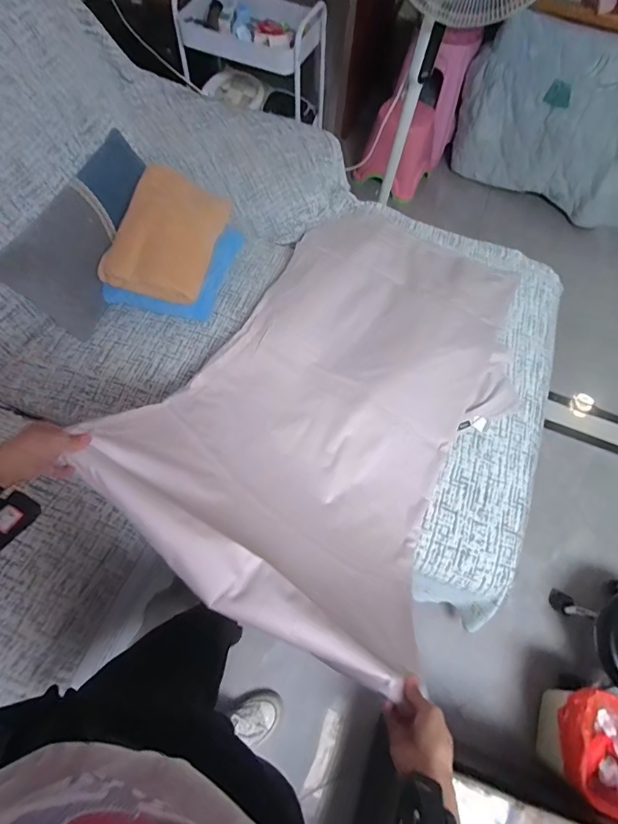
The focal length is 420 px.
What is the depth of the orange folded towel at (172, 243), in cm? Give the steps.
Endpoints: (180, 173), (123, 290)
Real span ≈ 32.7 cm
Span in pixels = √((180 - 123)² + (290 - 173)²) = 130 px
Distance = focal length × real span / span in pixels = 420 × 32.7 / 130 = 105.6 cm
